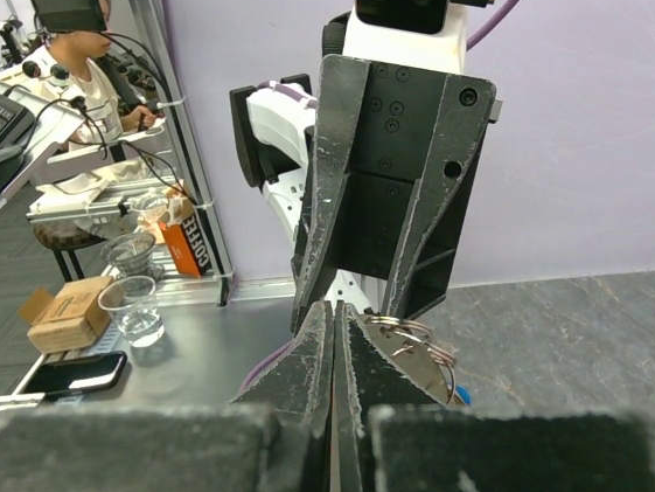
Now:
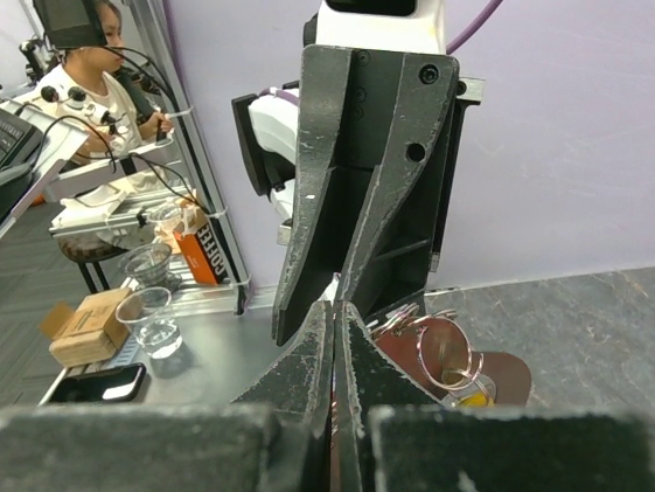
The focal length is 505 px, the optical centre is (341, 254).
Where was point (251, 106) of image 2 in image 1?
[249, 99]
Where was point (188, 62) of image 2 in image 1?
[183, 52]
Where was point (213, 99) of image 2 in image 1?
[206, 90]
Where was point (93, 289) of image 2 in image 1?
[68, 277]
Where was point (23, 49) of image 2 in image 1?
[0, 29]
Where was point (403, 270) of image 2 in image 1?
moved
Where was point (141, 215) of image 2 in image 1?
[123, 204]
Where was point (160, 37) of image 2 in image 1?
[156, 26]
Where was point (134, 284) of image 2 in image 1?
[115, 273]
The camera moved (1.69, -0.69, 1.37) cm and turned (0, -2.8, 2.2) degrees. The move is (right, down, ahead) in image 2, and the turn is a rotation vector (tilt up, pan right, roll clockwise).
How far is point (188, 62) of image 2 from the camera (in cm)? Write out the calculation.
Match in image 1: (183, 52)
Lens distortion: small
Corrected for the turn = (183, 52) rotated by (0, 2.8, -2.2) degrees = (202, 61)
Shift in x = 202 - 188 = 14 px
Pixels from centre = 202 - 341 = -139 px
Depth = (focal length * move right - pixels from centre * move ahead) / shift = (505 * 1.69 - (-139) * 1.37) / 14 = (853.45 - (-190.43)) / 14 = 1043.88 / 14 = 74.6 cm
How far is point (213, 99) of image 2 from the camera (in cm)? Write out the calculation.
Match in image 1: (206, 90)
Lens distortion: small
Corrected for the turn = (206, 90) rotated by (0, 2.8, -2.2) degrees = (226, 97)
Shift in x = 226 - 213 = 13 px
Pixels from centre = 226 - 341 = -115 px
Depth = (focal length * move right - pixels from centre * move ahead) / shift = (505 * 1.69 - (-115) * 1.37) / 13 = (853.45 - (-157.55)) / 13 = 1011 / 13 = 77.8 cm
